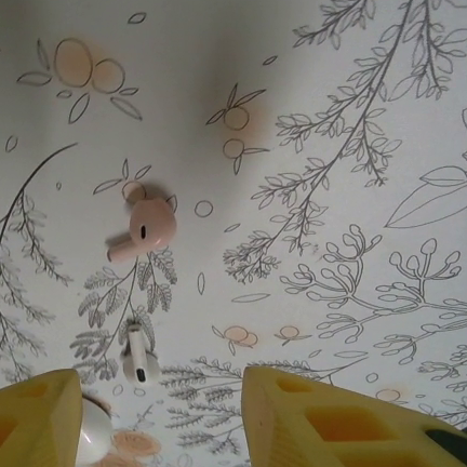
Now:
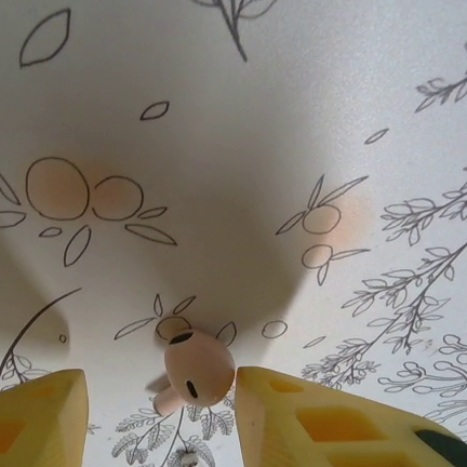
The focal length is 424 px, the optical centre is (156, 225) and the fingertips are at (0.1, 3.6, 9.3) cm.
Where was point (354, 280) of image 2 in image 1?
[259, 175]
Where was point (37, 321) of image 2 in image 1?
[44, 166]
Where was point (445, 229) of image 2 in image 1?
[319, 143]
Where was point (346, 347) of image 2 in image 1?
[255, 238]
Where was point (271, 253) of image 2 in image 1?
[203, 139]
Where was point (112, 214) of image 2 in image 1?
[104, 88]
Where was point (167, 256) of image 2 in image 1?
[134, 128]
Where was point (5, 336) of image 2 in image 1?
[21, 176]
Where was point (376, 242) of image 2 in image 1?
[273, 145]
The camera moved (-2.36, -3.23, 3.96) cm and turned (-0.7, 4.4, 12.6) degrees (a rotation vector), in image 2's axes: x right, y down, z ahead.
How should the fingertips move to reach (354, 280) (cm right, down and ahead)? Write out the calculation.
Same point in image 1: (259, 175)
Lens distortion: small
Without the rotation = (259, 175) rotated by (0.7, -4.4, -12.6) degrees = (212, 153)
Parallax in x = 212 - 354 = -142 px
Pixels from centre = 212 - 156 = 56 px
Depth = (focal length * move right - pixels from centre * move ahead) / parallax = (424 * (-2.36) - 56 * 3.96) / (-142) = (-1000.64 - 221.76) / (-142) = -1222.4 / (-142) = 8.6 cm
Right of the camera = (x - centre x) * depth / focal length = (354 - 156) * 8.6 / 424 = 4.0 cm
Down from the camera = (y - centre y) * depth / focal length = (280 - 225) * 8.6 / 424 = 1.1 cm
Offset = (right, down, depth) - fingertips = (4.0, 1.1, 8.6) - (0.1, 3.6, 9.3) = (3.9, -2.5, -0.7) cm
If I closed now, would that point be between the fingertips? no
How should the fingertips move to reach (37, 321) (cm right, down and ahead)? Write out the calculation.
Same point in image 1: (44, 166)
Lens distortion: small
Without the rotation = (44, 166) rotated by (0.7, -4.4, -12.6) degrees = (-3, 189)
Parallax in y = 189 - 321 = -132 px
Pixels from centre = 189 - 225 = -36 px
Depth = (focal length * move down - pixels from centre * move ahead) / parallax = (424 * (-3.23) - (-36) * 3.96) / (-132) = (-1369.52 - (-142.56)) / (-132) = -1226.96 / (-132) = 9.3 cm
Right of the camera = (x - centre x) * depth / focal length = (37 - 156) * 9.3 / 424 = -2.6 cm
Down from the camera = (y - centre y) * depth / focal length = (321 - 225) * 9.3 / 424 = 2.1 cm
Offset = (right, down, depth) - fingertips = (-2.6, 2.1, 9.3) - (0.1, 3.6, 9.3) = (-2.7, -1.5, 0.0) cm
If I closed now, would that point be between the fingertips? maybe
